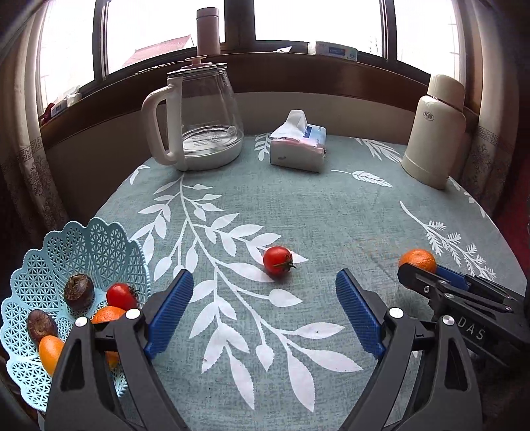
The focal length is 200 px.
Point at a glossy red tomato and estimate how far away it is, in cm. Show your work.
Position in the image: (277, 258)
Opposite edges: (263, 264), (292, 255)
Span in pixels = √((292 - 263)² + (264 - 255)²) = 30 px
Real span ≈ 2.8 cm
Distance from the camera = focal length × real span / span in pixels = 200 × 2.8 / 30 = 18.7 cm
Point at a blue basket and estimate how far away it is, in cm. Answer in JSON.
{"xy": [98, 250], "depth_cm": 17.0}
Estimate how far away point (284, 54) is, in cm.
39.9
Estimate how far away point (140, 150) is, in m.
0.527
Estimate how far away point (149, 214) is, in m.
0.248
